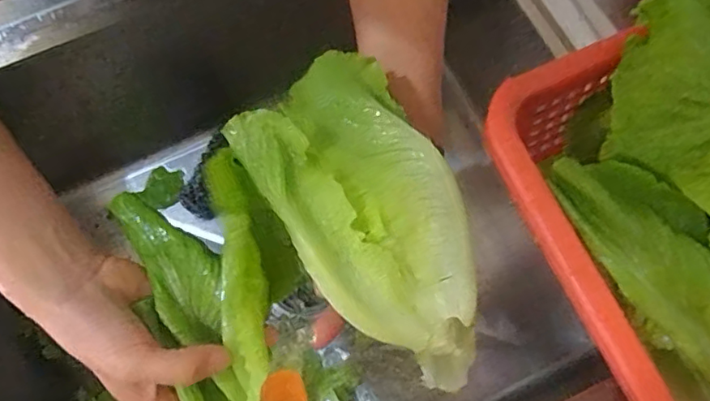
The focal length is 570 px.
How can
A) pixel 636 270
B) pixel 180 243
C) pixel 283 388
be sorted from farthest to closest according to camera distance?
pixel 180 243 → pixel 636 270 → pixel 283 388

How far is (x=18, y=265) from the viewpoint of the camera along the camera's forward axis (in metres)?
0.327

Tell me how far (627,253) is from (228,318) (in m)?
0.224

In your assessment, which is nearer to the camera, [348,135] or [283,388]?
[283,388]

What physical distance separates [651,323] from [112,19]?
463 mm

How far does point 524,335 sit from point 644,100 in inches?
12.86

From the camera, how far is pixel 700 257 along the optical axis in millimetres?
276

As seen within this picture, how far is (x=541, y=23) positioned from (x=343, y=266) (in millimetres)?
266

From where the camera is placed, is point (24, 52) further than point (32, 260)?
Yes

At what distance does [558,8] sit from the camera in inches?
17.93

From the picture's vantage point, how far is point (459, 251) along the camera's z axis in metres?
0.329

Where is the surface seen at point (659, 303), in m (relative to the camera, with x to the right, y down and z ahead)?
(0.155, 0.053, 0.284)

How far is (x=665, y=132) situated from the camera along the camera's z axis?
0.978 ft

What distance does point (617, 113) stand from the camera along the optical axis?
0.311 metres

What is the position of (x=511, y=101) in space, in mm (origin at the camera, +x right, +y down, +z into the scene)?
(88, -56, 321)

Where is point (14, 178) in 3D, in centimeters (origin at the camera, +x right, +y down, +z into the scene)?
(-20.2, -1.3, 34.3)

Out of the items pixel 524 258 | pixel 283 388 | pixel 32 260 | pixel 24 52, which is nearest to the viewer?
pixel 283 388

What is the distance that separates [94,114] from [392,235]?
381 millimetres

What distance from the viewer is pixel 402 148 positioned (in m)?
0.342

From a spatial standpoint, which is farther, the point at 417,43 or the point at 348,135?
the point at 417,43

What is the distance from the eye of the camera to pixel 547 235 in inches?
11.89

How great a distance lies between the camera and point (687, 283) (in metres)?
0.276

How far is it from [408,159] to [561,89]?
4.12 inches
